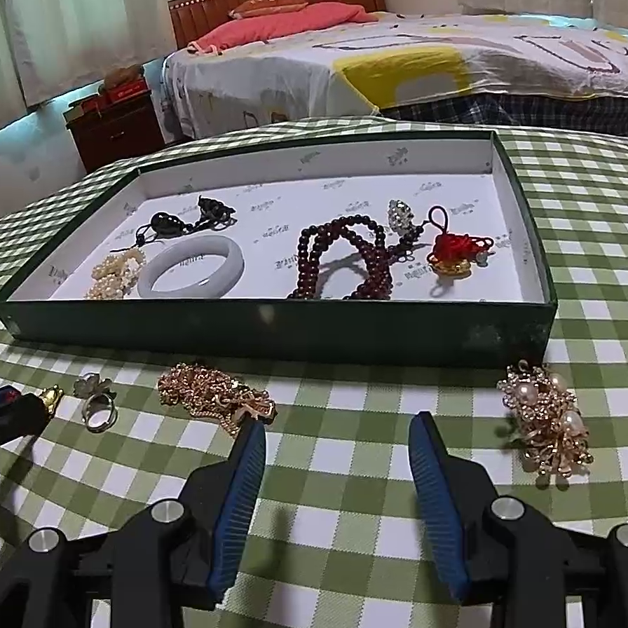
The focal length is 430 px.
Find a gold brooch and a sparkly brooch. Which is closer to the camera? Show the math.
Gold brooch: at (214, 394), depth ≈ 17.7 cm
Sparkly brooch: at (544, 410), depth ≈ 13.3 cm
Comparison: 13.3 < 17.7
Closer to the camera: sparkly brooch
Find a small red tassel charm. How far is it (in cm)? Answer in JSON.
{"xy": [451, 255], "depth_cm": 21.5}
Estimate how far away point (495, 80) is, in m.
0.587
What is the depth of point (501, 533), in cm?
7.0
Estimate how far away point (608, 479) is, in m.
0.122
